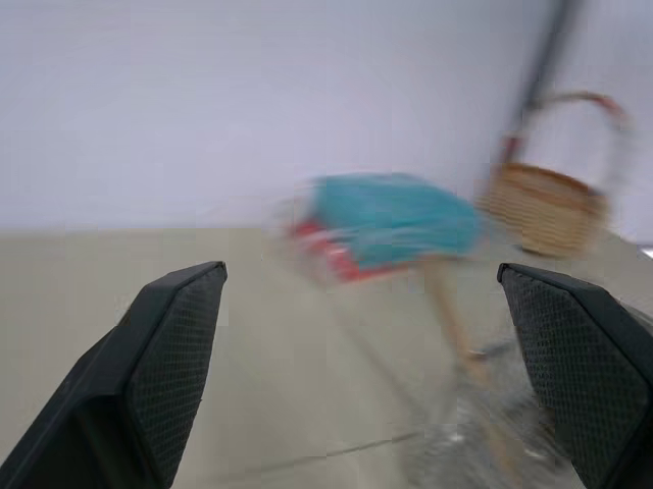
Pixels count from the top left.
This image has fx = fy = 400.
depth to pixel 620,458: 6 centimetres.
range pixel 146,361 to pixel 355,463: 31 centimetres.
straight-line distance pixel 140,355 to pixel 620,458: 8 centimetres.
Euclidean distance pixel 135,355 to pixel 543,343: 8 centimetres.
